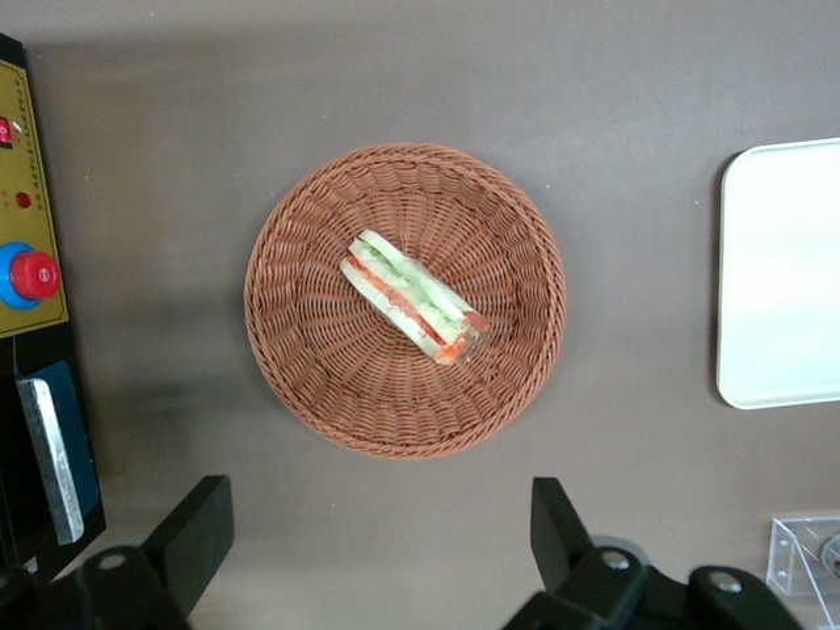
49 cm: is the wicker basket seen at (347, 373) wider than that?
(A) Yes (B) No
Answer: B
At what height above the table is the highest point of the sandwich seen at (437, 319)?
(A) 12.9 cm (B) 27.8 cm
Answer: A
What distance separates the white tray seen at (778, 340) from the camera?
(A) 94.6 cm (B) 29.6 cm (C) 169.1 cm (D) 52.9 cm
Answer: D
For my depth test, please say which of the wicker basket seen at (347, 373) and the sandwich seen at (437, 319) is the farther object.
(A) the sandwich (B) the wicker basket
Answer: B
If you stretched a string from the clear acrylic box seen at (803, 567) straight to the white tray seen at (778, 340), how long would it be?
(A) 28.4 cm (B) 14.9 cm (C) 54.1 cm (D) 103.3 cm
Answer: A
